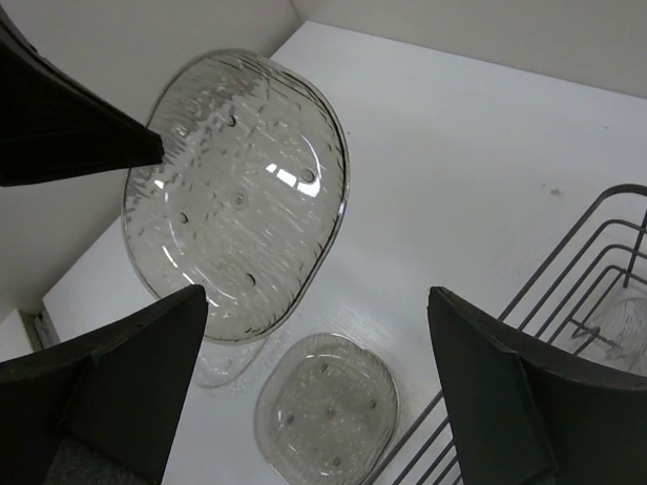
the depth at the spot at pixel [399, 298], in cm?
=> 44
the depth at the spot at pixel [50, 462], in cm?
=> 7
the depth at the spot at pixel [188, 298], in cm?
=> 13
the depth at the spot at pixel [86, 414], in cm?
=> 8
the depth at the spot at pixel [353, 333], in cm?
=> 44
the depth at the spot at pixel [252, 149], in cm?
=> 22
